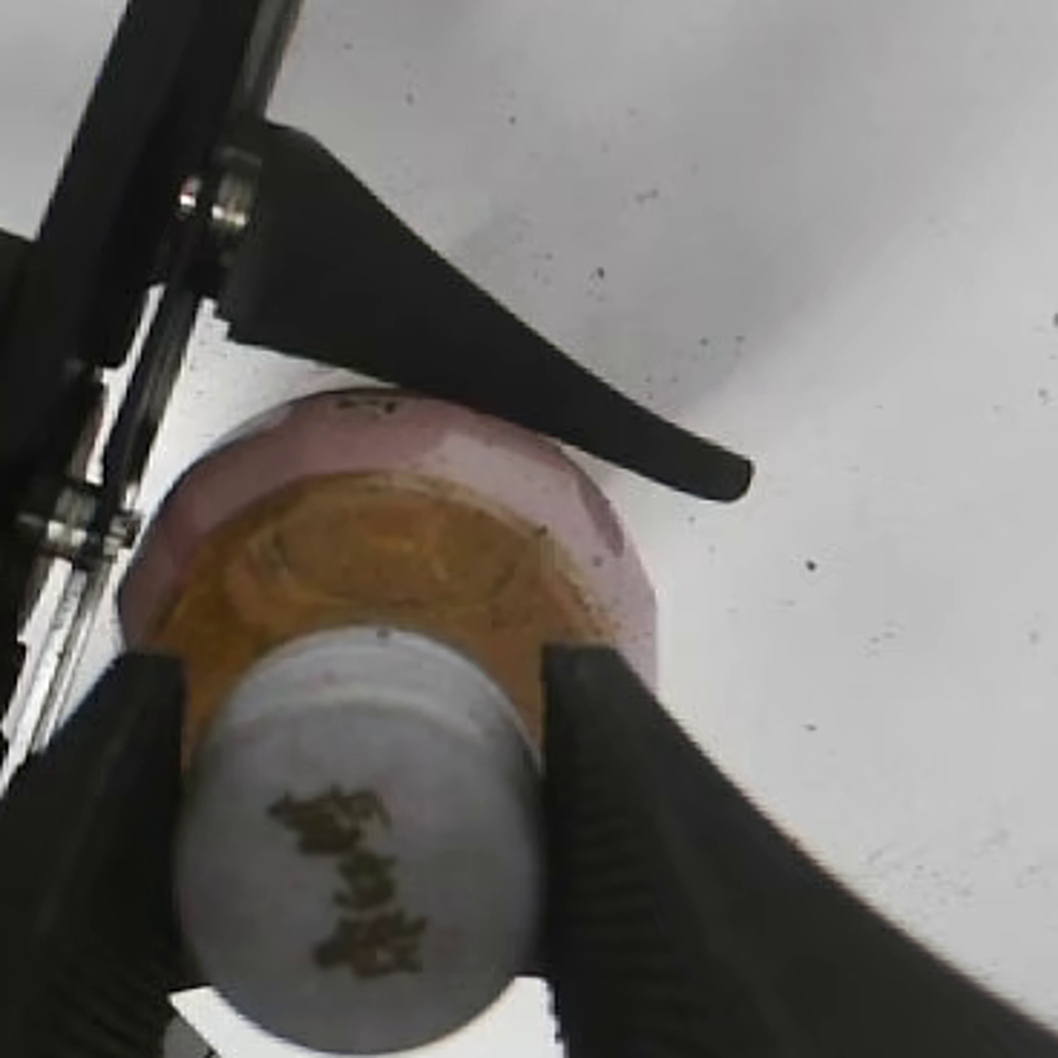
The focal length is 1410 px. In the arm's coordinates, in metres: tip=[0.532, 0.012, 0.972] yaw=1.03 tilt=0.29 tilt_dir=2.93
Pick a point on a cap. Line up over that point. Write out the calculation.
Cap: pixel (357, 869)
Where the gripper would land: (370, 763)
Error right in the image: about 0.000 m
Error up in the image: about -0.004 m
Image right, in the arm's axes = (cos(yaw), sin(yaw)) = (cos(1.03), sin(1.03)) = (0.515, 0.857)
Image up, in the arm's axes = (-sin(yaw), cos(yaw)) = (-0.857, 0.515)
Move = error right * image right + error up * image up = 0.000 * (0.515, 0.857) + (-0.004) * (-0.857, 0.515) = (0.003, -0.002) m
New position = tip + move = (0.532, 0.012) + (0.003, -0.002) = (0.535, 0.010) m
Length of the move = sqrt(0.003^2 + (-0.002)^2) = 0.004 m
Lined up to begin with (within 0.02 m)? 0.004 < 0.02, so yes
